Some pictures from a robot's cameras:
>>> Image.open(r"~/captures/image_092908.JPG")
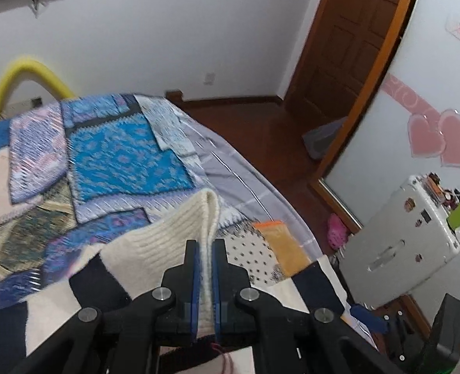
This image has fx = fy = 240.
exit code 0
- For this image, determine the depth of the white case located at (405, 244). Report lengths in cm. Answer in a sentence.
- That's 72.4cm.
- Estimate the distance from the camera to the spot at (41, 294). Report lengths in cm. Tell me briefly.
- Around 22.1cm.
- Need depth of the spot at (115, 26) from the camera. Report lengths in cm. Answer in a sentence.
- That's 100.7cm.
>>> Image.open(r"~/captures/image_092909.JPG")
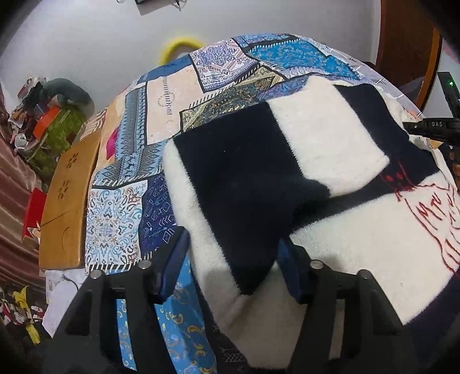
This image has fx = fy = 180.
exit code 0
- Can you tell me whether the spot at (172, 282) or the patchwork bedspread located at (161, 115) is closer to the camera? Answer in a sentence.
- The spot at (172, 282) sits closer.
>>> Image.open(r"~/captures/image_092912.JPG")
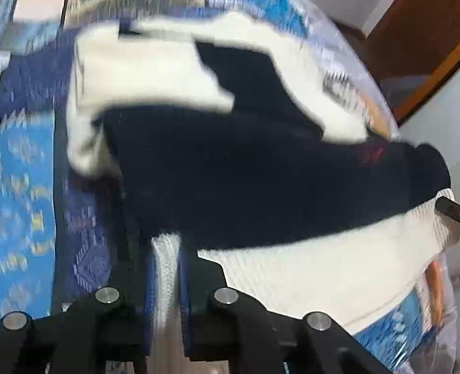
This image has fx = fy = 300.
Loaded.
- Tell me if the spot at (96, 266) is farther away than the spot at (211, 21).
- nope
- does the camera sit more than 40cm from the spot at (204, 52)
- nope
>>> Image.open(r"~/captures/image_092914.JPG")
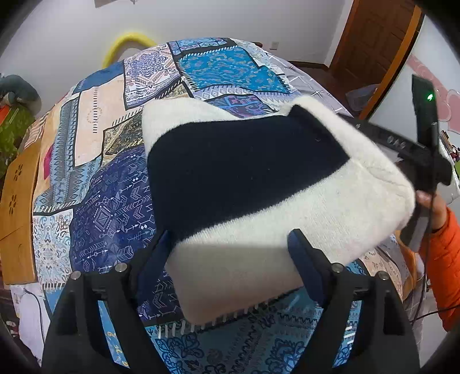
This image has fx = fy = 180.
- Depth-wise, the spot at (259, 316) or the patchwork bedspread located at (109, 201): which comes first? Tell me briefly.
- The spot at (259, 316), by the look of it.
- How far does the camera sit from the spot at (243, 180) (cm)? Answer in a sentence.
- I'd estimate 12.6cm.
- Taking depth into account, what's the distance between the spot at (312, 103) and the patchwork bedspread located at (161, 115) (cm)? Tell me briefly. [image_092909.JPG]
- Roughly 37.7cm.
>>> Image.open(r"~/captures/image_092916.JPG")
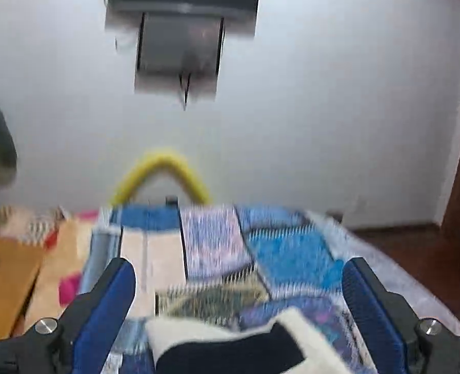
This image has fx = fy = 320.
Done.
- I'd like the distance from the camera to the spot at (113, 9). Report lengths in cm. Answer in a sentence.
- I'd estimate 133.1cm.
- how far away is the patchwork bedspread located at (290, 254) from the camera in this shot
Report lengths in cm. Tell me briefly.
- Around 83.7cm.
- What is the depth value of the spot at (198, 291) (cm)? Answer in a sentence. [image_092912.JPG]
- I'd say 8.8cm.
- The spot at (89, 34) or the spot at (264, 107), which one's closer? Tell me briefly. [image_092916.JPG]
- Should be the spot at (89, 34).
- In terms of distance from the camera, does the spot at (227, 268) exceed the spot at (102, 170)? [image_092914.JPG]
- nope
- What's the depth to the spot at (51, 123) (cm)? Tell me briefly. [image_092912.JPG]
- Around 22.2cm.
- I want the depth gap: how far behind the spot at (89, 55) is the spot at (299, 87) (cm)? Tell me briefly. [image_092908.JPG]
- About 100.6cm.
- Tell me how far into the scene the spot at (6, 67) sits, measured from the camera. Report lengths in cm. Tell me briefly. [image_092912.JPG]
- Around 26.0cm.
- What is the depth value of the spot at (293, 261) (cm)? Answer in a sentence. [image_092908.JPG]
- Its depth is about 49.1cm.
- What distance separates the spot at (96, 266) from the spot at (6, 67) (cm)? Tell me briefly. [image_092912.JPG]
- ~27.6cm
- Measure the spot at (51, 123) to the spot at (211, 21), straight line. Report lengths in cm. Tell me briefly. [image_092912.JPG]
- Just about 23.4cm.
